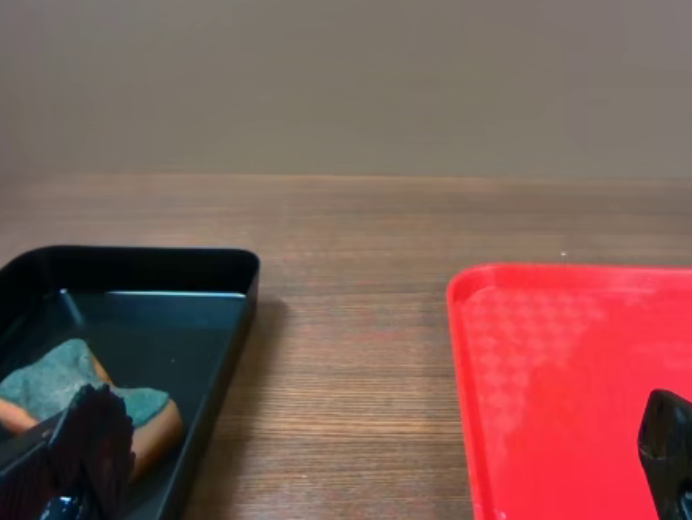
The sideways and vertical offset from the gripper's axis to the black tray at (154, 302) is 17.8 centimetres left and 14.5 centimetres down.
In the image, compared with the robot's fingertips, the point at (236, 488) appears lower.
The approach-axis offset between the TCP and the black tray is 26.0 centimetres.
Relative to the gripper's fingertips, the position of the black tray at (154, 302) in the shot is higher.
